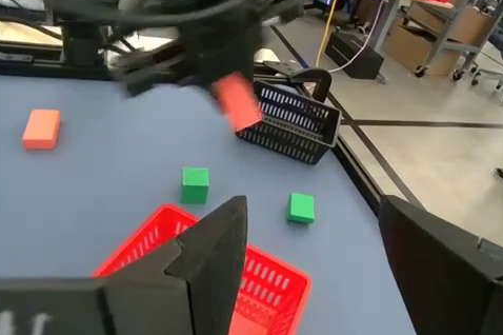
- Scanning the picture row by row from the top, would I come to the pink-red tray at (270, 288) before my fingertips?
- No.
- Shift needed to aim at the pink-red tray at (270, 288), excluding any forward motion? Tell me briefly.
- It needs 1.9 cm left and 16.9 cm down.
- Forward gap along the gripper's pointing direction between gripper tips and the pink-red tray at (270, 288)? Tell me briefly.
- Around 14.9 cm to go.
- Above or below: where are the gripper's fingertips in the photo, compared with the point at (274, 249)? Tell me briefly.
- The gripper's fingertips appear above the point at (274, 249) in the photo.
